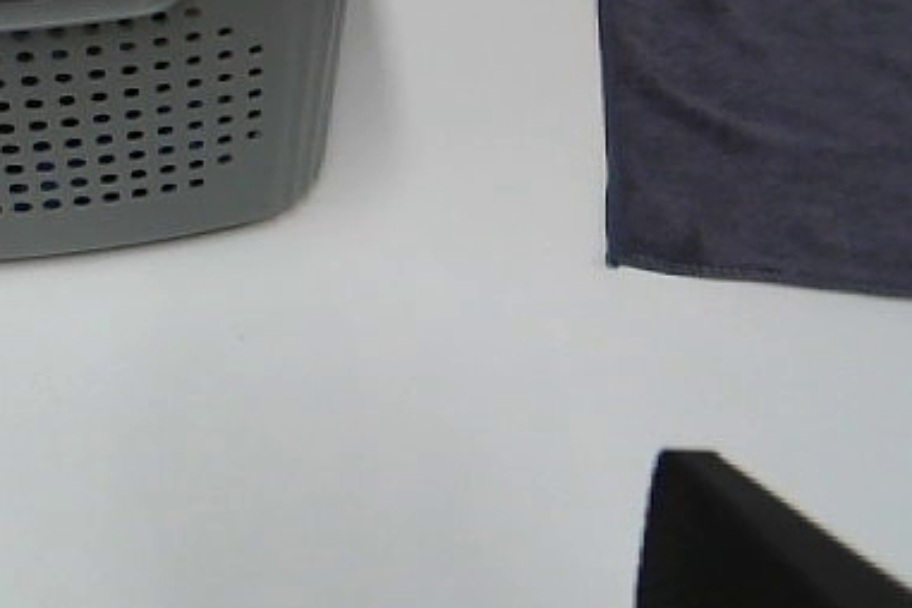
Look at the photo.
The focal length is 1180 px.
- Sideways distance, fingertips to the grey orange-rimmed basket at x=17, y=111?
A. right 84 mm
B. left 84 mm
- B
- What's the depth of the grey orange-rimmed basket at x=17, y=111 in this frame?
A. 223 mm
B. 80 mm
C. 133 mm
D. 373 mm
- D
